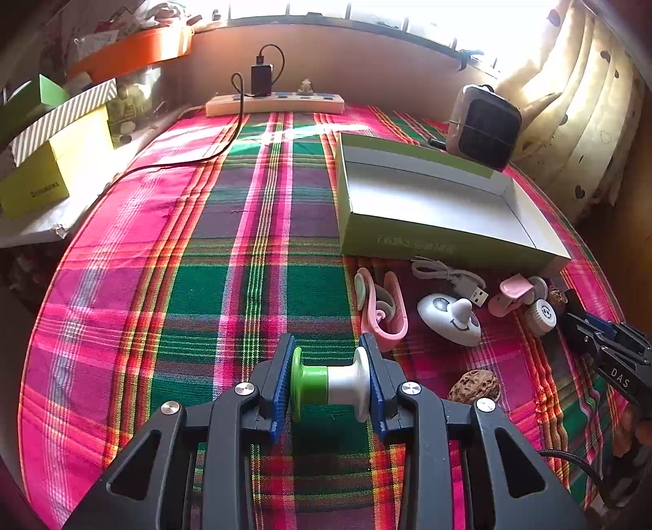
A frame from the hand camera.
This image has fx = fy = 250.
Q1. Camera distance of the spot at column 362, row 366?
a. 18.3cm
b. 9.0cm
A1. b

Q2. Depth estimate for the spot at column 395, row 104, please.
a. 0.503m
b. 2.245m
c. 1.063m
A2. a

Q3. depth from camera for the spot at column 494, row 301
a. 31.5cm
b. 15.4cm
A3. b

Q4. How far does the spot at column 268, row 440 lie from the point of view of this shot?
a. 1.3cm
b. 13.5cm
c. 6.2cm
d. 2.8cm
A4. c

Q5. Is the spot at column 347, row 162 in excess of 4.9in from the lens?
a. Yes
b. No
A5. a

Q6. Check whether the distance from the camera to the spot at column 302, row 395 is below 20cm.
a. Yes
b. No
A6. a

